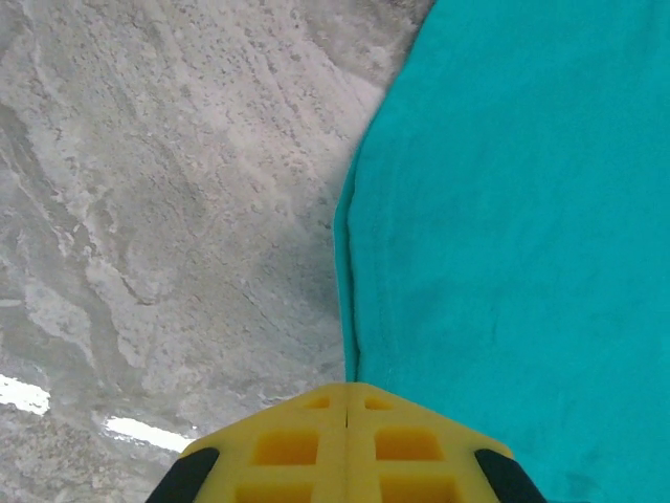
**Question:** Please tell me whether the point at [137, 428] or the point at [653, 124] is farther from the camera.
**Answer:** The point at [653, 124]

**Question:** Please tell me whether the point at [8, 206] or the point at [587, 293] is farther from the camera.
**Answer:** The point at [587, 293]

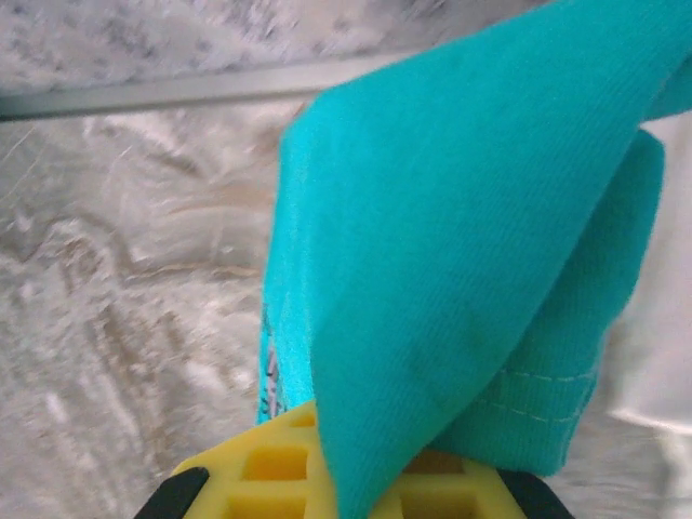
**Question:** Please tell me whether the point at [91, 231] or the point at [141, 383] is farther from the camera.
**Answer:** The point at [91, 231]

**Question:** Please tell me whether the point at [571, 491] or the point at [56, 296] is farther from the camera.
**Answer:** The point at [56, 296]

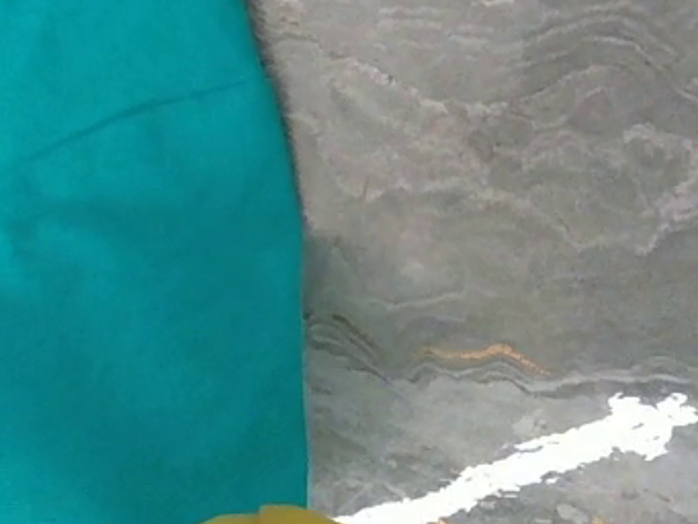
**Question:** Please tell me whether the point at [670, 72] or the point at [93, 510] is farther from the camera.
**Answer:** The point at [93, 510]

